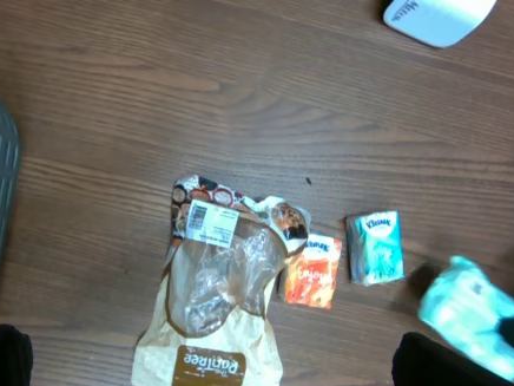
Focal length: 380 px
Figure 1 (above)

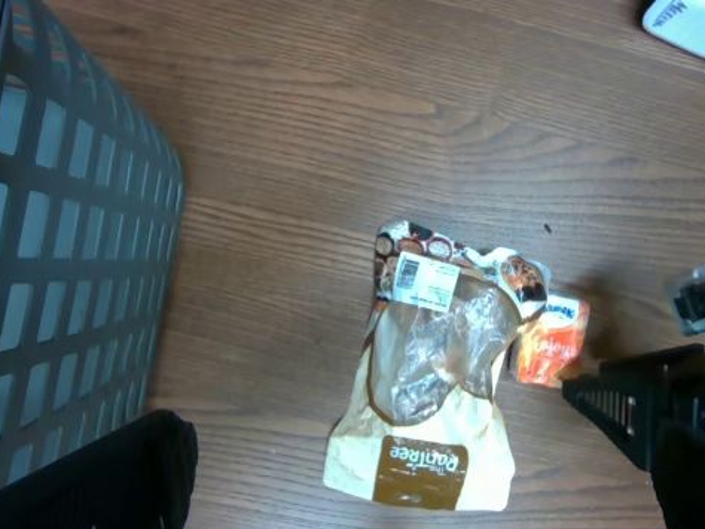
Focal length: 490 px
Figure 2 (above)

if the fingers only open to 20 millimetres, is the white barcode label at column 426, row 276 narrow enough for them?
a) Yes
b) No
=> b
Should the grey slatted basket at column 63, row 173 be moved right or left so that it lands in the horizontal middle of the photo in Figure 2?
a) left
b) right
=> b
